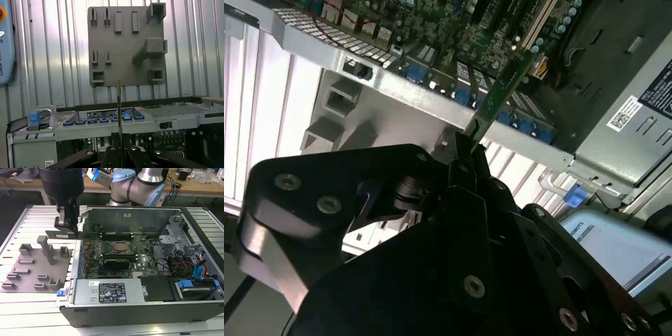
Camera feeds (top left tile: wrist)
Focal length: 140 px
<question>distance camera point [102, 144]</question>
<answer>Roughly 0.357 m.</answer>
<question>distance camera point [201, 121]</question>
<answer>Roughly 0.232 m.</answer>
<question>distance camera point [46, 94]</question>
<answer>Roughly 0.376 m.</answer>
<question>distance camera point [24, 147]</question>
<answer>Roughly 0.211 m.</answer>
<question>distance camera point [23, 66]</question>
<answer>Roughly 0.374 m.</answer>
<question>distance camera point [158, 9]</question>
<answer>Roughly 0.364 m.</answer>
